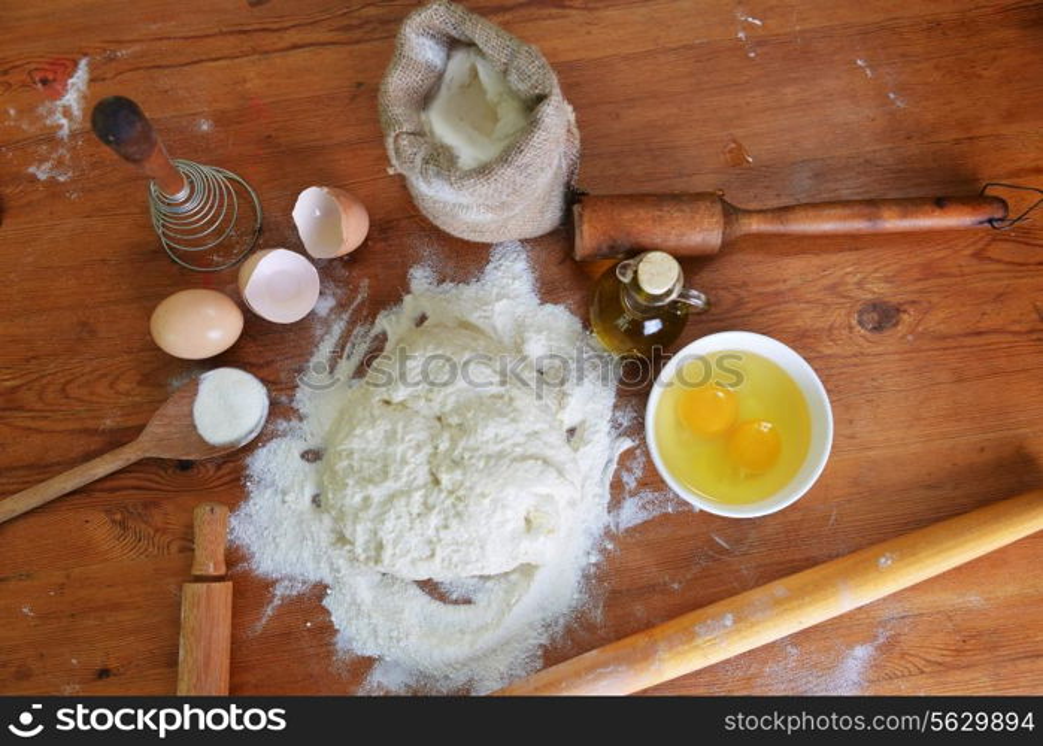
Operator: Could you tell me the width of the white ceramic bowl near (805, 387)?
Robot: around 11.2 cm
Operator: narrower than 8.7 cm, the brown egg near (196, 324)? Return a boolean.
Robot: true
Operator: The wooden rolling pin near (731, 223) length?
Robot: around 26.5 cm
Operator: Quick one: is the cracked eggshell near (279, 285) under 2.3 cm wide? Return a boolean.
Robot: false
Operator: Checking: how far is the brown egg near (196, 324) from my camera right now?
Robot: around 66.7 cm
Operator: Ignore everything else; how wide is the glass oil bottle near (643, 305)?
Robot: around 6.0 cm
